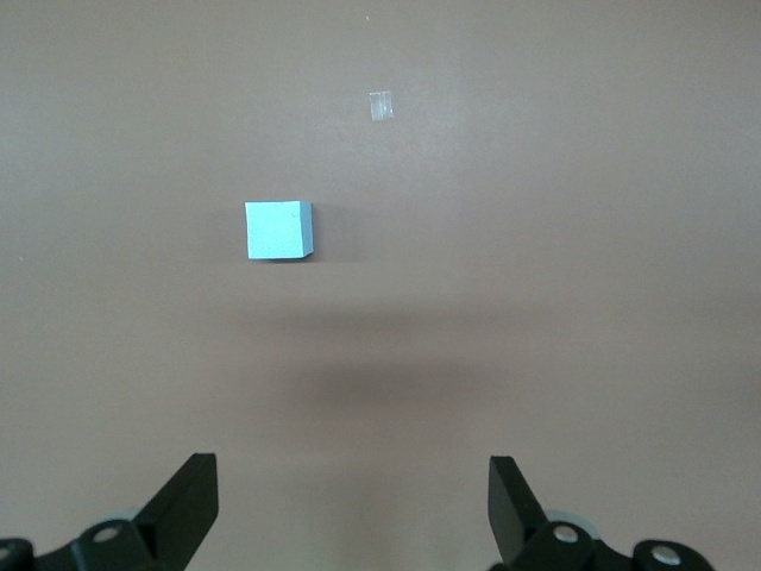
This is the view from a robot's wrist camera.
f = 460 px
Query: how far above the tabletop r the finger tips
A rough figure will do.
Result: 39 centimeters
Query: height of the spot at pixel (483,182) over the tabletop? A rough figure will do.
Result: 0 centimeters
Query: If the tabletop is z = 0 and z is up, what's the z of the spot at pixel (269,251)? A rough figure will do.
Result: 5 centimeters
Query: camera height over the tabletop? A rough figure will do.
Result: 54 centimeters
